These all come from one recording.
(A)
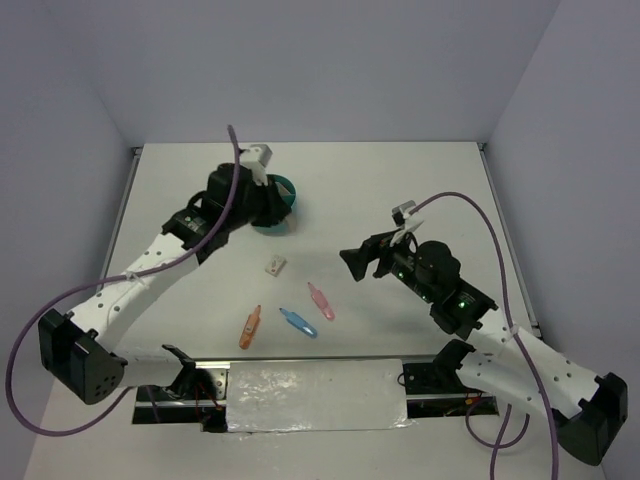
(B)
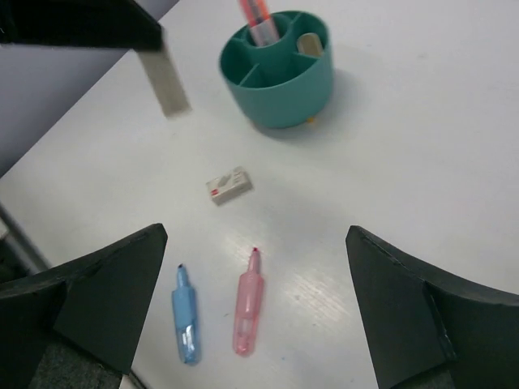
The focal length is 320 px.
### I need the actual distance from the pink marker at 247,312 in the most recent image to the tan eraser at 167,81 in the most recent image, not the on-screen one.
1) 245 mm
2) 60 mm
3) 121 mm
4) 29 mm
1)

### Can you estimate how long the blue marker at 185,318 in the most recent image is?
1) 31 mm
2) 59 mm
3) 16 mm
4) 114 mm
4)

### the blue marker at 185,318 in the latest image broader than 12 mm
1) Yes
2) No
1)

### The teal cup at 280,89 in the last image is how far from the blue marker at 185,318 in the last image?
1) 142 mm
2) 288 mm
2)

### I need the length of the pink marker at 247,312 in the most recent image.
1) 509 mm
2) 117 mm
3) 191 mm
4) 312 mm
2)

